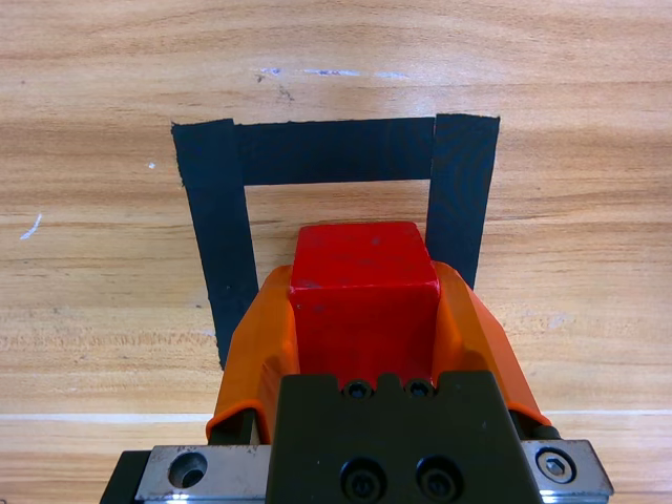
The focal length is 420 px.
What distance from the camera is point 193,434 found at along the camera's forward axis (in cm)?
19.8

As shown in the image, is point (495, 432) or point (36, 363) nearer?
point (495, 432)

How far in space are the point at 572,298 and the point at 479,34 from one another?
0.339ft

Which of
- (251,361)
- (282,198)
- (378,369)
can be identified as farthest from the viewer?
(282,198)

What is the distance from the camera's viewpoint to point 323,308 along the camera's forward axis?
112 mm

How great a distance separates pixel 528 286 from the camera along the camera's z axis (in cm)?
15.6

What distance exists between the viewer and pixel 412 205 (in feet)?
0.463

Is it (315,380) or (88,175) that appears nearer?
(315,380)

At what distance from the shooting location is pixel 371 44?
0.118m

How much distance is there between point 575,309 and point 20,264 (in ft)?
0.702

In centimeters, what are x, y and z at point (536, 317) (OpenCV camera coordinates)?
(7.9, 2.5, 16.2)

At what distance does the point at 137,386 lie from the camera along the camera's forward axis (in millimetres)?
184

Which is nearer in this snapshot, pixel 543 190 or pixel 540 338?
pixel 543 190

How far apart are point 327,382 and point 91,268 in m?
0.122

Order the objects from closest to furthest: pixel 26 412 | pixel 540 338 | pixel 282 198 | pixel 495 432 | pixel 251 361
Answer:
pixel 495 432 → pixel 251 361 → pixel 282 198 → pixel 540 338 → pixel 26 412

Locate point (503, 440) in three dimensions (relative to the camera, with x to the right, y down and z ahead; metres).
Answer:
(0.026, 0.028, 0.063)

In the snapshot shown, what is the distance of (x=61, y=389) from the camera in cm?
18.5

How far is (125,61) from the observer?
4.77 inches

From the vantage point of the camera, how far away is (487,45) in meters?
0.118

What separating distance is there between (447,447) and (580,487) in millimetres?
23

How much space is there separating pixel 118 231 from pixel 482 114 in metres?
0.130

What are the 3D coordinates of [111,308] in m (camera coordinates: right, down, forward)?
(-0.089, 0.021, 0.164)

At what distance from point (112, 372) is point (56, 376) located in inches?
1.05
